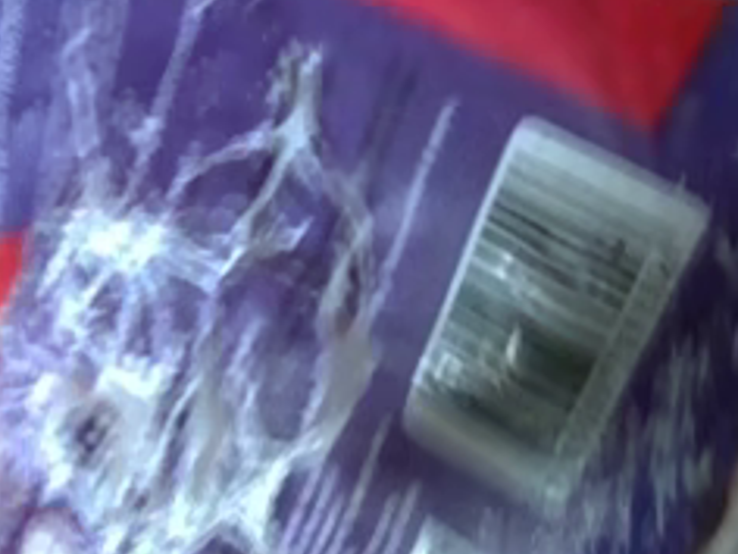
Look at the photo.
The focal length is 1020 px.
Prompt: Assuming x increases rightward, does the barcode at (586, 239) have a larger x-coordinate than the image's centre pixel?
Response: yes

Prompt: In this photo, which way should my eyes move to go from the barcode to the purple packet at (454, 129), left or right?
Response: left

